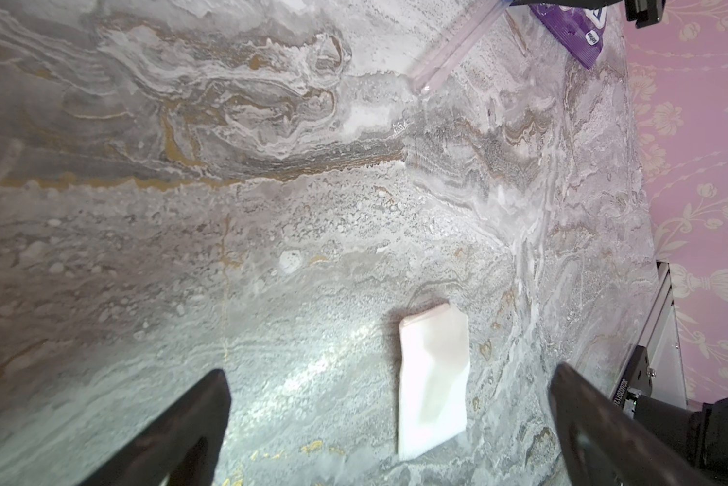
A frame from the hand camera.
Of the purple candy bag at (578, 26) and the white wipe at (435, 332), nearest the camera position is the white wipe.
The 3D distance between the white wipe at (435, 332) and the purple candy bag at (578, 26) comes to 32.4cm.
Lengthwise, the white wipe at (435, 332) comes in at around 8.2cm.
